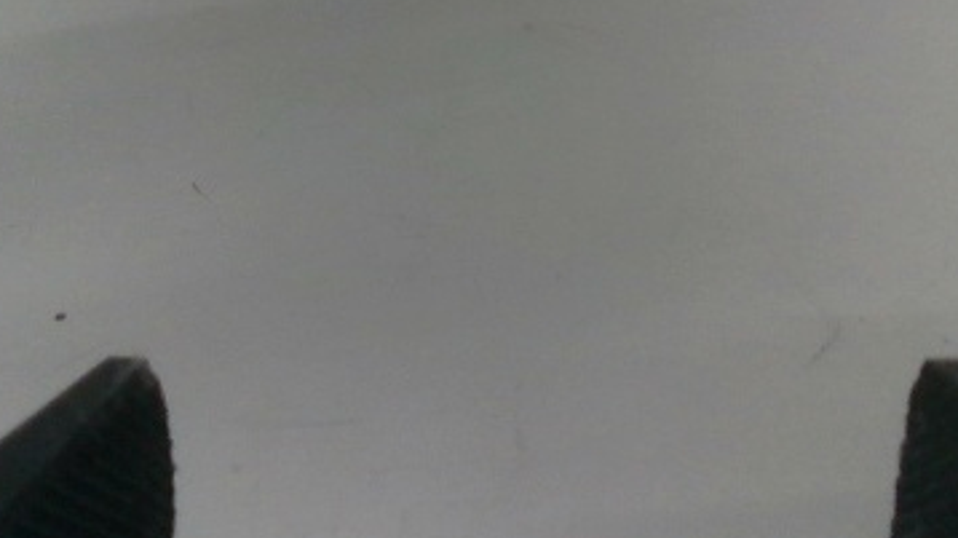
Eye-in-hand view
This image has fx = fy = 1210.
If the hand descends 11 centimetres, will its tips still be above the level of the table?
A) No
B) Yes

B

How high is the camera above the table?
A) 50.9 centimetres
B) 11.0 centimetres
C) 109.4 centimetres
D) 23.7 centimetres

D

